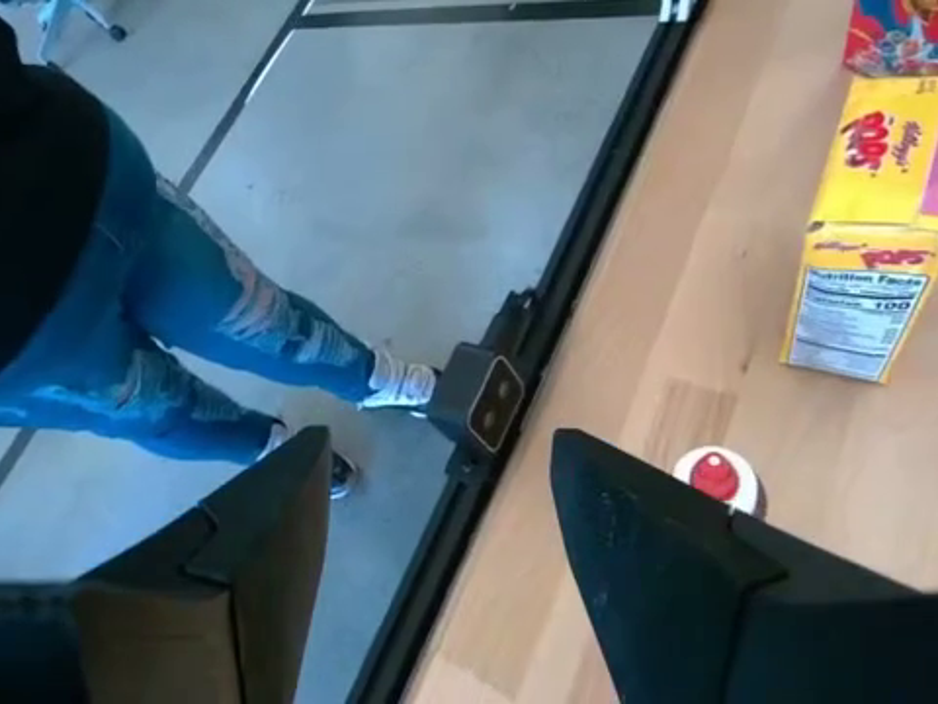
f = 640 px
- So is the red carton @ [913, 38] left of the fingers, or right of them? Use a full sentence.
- With respect to the fingers, the red carton @ [913, 38] is located on the right.
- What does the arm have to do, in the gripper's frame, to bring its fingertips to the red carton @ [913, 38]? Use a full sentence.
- In the gripper's frame, the offset from the fingertips to the red carton @ [913, 38] is 26.2 centimetres right, 9.1 centimetres up and 26.8 centimetres forward.
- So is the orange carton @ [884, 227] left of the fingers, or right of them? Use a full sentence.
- With respect to the fingers, the orange carton @ [884, 227] is located on the right.
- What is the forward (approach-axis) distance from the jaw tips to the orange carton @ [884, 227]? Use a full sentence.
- Along the gripper's pointing direction, the orange carton @ [884, 227] lies ahead of the fingertips by 11.4 centimetres.
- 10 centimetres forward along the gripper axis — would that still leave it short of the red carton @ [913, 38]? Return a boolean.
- True
